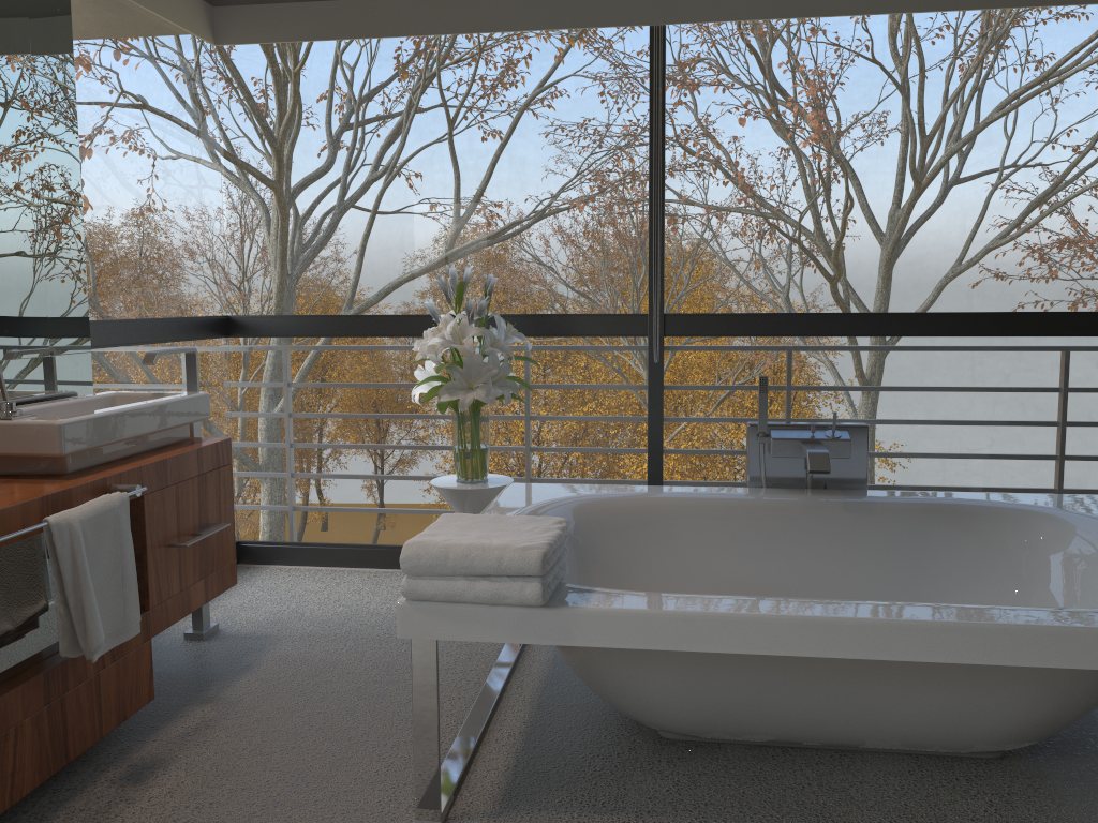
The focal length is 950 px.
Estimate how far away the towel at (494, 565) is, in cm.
212.5
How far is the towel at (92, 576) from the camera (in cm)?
222.1
